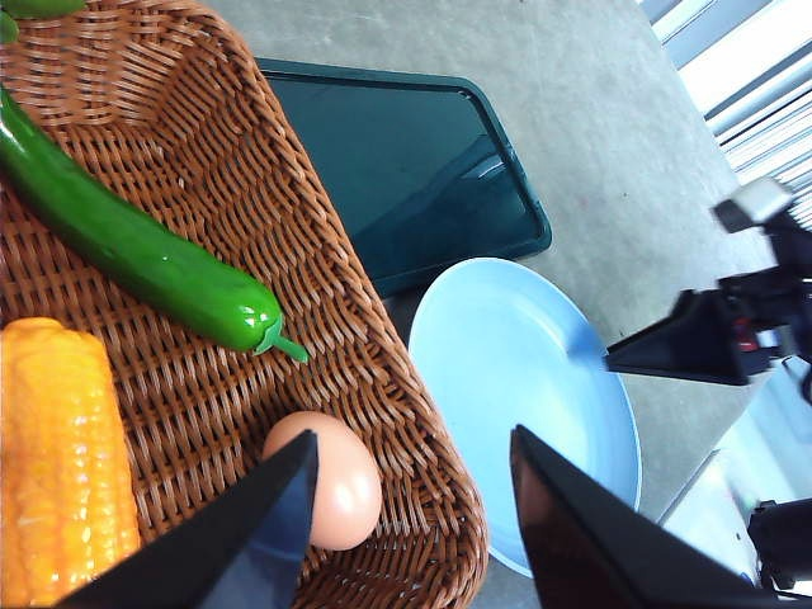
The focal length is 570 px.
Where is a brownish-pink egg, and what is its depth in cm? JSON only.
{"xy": [348, 485], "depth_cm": 23.2}
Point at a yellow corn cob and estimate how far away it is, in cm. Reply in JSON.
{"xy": [69, 506], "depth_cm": 16.9}
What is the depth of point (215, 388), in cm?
25.7
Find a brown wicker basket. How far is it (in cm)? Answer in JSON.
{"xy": [150, 91], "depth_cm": 28.2}
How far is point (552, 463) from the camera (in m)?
0.106
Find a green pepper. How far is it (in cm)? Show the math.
Pixel: (218, 301)
Edge pixels: (111, 278), (155, 220)
Apparent size = √((155 − 111)² + (278 − 220)²) = 73 px
Real size ≈ 2.9 cm
Depth = focal length × real size ÷ apparent size = 570 × 2.9 ÷ 73 = 22.6 cm
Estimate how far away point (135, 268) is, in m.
0.234
